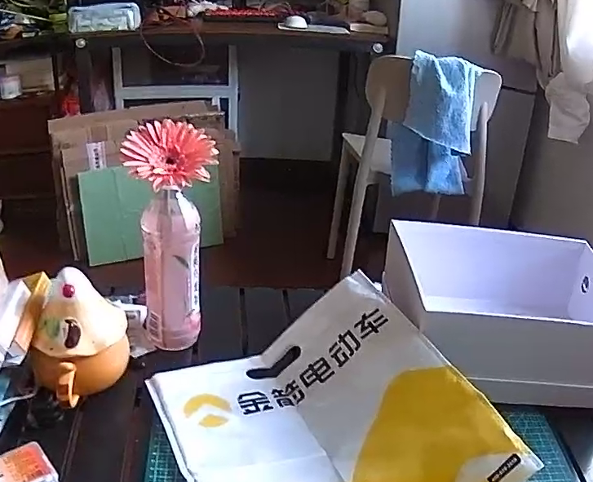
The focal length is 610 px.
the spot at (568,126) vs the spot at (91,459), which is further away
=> The spot at (568,126)
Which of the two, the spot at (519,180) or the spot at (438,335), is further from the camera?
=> The spot at (519,180)
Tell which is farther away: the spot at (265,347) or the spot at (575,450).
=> The spot at (265,347)
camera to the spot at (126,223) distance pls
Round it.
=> 188 centimetres
